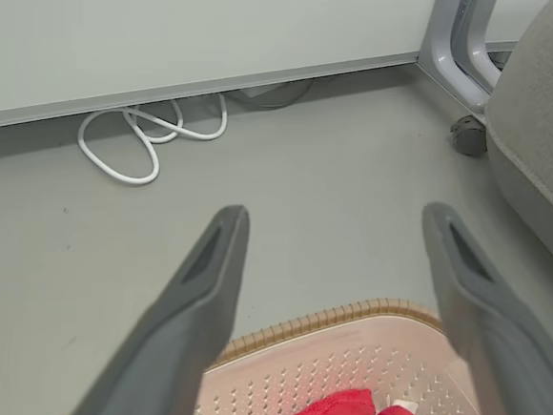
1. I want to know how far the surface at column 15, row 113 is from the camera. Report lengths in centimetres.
57.4 centimetres
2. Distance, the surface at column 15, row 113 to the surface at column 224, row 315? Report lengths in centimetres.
57.7 centimetres
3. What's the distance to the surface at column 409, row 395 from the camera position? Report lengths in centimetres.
37.3 centimetres
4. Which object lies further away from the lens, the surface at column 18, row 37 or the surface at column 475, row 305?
the surface at column 18, row 37
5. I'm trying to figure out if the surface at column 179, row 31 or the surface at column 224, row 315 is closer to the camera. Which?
the surface at column 224, row 315
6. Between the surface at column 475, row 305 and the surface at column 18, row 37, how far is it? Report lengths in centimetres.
56.8 centimetres
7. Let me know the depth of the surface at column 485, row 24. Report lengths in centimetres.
71.1 centimetres
